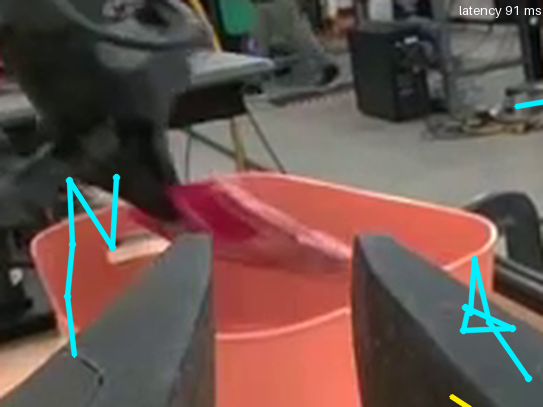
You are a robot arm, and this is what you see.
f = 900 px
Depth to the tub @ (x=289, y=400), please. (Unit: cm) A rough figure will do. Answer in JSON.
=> {"answer_cm": 41}
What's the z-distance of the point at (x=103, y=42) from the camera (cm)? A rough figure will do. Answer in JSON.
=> {"answer_cm": 46}
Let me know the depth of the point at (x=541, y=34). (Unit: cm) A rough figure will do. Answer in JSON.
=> {"answer_cm": 460}
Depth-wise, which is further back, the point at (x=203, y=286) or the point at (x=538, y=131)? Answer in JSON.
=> {"answer": "point at (x=538, y=131)"}
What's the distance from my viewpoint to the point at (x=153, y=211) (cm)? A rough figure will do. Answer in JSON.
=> {"answer_cm": 55}
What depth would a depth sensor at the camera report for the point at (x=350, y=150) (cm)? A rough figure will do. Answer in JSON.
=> {"answer_cm": 443}
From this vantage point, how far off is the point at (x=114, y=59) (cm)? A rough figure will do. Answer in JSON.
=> {"answer_cm": 47}
